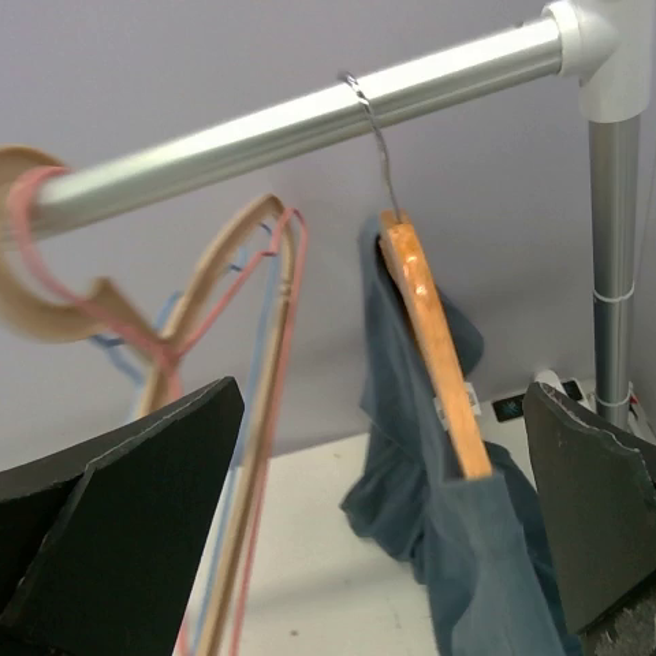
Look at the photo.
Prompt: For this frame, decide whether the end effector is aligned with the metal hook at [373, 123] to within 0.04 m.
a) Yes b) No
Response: a

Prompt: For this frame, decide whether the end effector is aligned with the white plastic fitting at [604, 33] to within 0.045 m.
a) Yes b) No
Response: b

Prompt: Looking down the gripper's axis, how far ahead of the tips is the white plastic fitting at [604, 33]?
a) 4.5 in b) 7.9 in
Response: a

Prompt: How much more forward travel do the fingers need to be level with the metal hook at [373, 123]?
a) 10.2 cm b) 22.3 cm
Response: a

